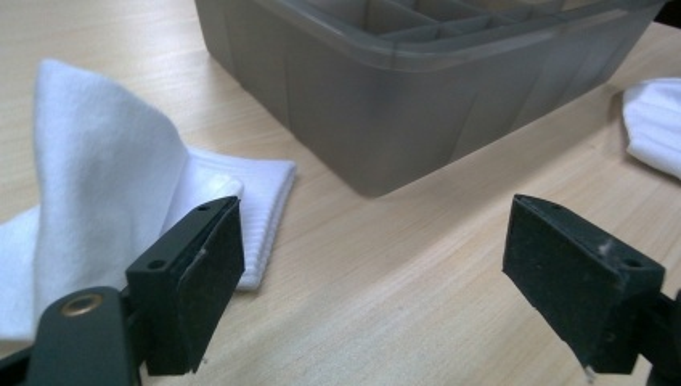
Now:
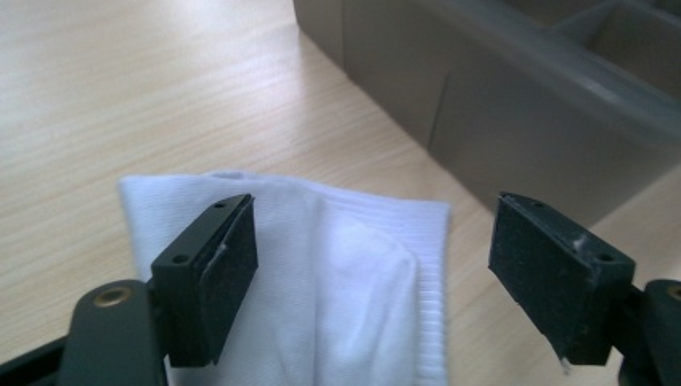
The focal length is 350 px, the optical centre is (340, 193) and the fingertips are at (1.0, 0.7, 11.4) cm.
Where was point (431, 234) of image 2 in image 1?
[271, 180]
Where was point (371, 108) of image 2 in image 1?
[255, 106]
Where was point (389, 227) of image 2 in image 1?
[239, 178]
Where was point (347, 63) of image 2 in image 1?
[238, 73]
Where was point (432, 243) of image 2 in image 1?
[271, 187]
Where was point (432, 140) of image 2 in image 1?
[291, 121]
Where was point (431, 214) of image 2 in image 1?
[276, 168]
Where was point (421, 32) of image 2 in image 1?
[265, 27]
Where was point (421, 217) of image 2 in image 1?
[268, 171]
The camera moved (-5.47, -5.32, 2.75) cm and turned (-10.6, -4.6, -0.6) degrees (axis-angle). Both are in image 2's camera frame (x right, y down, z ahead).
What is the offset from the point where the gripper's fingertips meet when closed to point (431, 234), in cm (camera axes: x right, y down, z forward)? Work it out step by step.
Match in image 1: (271, 180)
Lens distortion: small
Without the rotation = (271, 180) rotated by (10.6, 4.6, 0.6) degrees = (299, 114)
Parallax in x = 299 − 431 = -132 px
Pixels from centre = 299 − 340 = -41 px
Depth = (focal length × move right − pixels from centre × move ahead) ÷ parallax = (350 × (-5.47) − (-41) × 2.75) ÷ (-132) = (-1914.5 − (-112.75)) ÷ (-132) = -1801.75 ÷ (-132) = 13.6 cm
Right of the camera = (x − centre x) × depth ÷ focal length = (431 − 340) × 13.6 ÷ 350 = 3.5 cm
Down from the camera = (y − centre y) × depth ÷ focal length = (234 − 193) × 13.6 ÷ 350 = 1.6 cm
Offset = (right, down, depth) − fingertips = (3.5, 1.6, 13.6) − (1.0, 0.7, 11.4) = (2.5, 0.9, 2.2) cm
Between the fingers? no
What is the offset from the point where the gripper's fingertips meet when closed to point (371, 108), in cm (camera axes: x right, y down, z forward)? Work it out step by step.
Match in image 1: (255, 106)
Lens distortion: small
Without the rotation = (255, 106) rotated by (10.6, 4.6, 0.6) degrees = (281, 34)
Parallax in x = 281 − 371 = -90 px
Pixels from centre = 281 − 340 = -59 px
Depth = (focal length × move right − pixels from centre × move ahead) ÷ parallax = (350 × (-5.47) − (-59) × 2.75) ÷ (-90) = (-1914.5 − (-162.25)) ÷ (-90) = -1752.25 ÷ (-90) = 19.5 cm
Right of the camera = (x − centre x) × depth ÷ focal length = (371 − 340) × 19.5 ÷ 350 = 1.7 cm
Down from the camera = (y − centre y) × depth ÷ focal length = (108 − 193) × 19.5 ÷ 350 = -4.7 cm
Offset = (right, down, depth) − fingertips = (1.7, -4.7, 19.5) − (1.0, 0.7, 11.4) = (0.7, -5.4, 8.1) cm
Between the fingers? no
